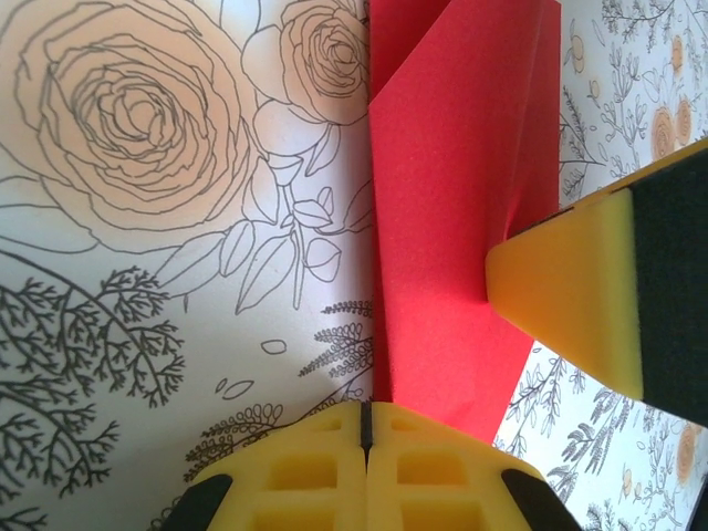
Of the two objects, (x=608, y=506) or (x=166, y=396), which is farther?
(x=608, y=506)

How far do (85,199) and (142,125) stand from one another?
15mm

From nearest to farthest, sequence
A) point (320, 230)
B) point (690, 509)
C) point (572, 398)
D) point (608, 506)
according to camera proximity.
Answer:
point (320, 230)
point (572, 398)
point (608, 506)
point (690, 509)

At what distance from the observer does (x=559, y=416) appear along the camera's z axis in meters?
0.163

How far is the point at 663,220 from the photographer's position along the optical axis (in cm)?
6.5

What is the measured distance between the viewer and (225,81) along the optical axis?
76mm

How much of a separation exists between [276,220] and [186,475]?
4.8 cm

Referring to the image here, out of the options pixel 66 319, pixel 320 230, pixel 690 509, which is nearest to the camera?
pixel 66 319

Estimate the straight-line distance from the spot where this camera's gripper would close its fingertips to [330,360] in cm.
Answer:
1.6

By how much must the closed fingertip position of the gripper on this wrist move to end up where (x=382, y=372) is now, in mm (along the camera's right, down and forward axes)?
(4, -9, 8)

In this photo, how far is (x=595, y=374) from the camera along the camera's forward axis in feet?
0.252

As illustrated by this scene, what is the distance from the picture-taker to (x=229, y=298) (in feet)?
0.257

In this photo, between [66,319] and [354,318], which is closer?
[66,319]

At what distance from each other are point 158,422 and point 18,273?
31mm

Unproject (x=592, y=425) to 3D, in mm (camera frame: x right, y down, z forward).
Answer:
(101, 68, 183)

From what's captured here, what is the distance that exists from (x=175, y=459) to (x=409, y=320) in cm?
5.6

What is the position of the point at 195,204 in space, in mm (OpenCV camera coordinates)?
(-28, -11, 74)

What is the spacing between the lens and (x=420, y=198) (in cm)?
10.1

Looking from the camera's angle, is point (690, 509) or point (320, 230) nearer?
point (320, 230)

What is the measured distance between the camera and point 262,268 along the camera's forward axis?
82 mm

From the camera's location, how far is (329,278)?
0.092 meters

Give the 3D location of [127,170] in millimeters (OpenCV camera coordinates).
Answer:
(-36, -15, 67)

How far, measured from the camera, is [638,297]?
0.069 meters

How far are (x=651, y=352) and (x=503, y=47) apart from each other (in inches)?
3.68

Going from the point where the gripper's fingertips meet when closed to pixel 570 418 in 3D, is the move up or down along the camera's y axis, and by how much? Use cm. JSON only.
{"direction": "down", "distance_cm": 2.6}

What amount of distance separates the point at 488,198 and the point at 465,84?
3.1cm

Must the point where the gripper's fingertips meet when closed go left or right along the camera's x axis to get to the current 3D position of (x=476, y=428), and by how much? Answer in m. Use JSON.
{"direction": "right", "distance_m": 0.033}
